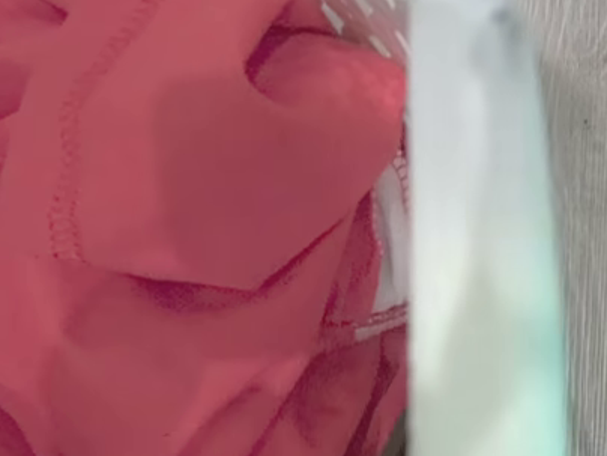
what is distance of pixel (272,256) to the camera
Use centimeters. around 14 cm
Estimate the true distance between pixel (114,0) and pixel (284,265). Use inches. around 2 in
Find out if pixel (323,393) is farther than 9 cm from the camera yep
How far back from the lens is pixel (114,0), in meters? around 0.14 m
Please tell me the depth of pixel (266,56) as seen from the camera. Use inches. around 6 in
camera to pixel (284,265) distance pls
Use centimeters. around 15 cm
